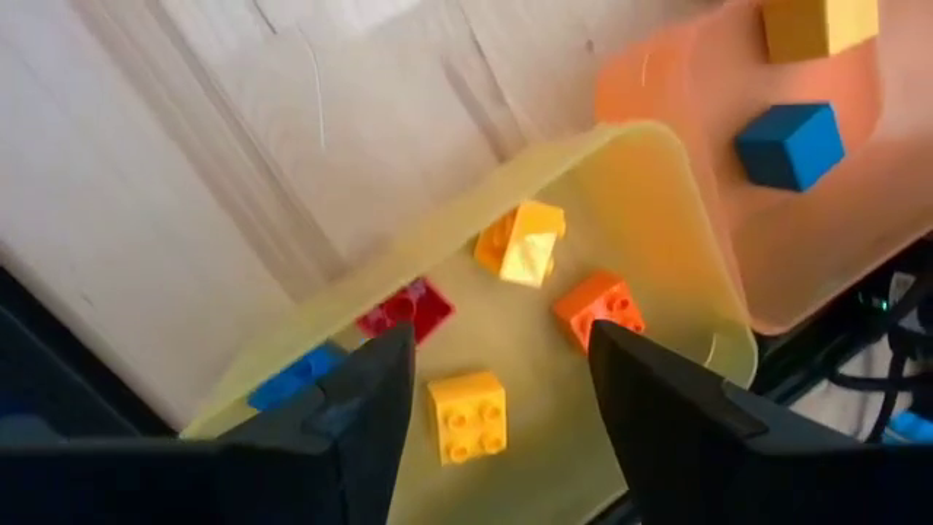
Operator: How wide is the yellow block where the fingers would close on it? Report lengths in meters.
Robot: 0.032
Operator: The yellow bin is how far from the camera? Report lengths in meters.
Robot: 0.194
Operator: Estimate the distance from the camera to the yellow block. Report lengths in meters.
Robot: 0.205
